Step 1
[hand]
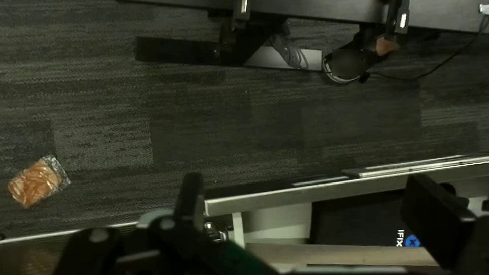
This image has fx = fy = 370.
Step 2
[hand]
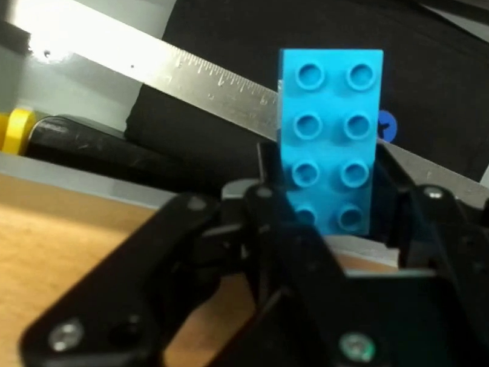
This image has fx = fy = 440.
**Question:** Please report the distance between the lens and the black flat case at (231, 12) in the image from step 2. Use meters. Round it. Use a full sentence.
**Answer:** The black flat case at (231, 12) in the image from step 2 sits 0.3 m from the camera.

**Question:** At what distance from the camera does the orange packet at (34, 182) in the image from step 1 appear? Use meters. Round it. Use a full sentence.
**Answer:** From the lens, the orange packet at (34, 182) in the image from step 1 is about 1.3 m away.

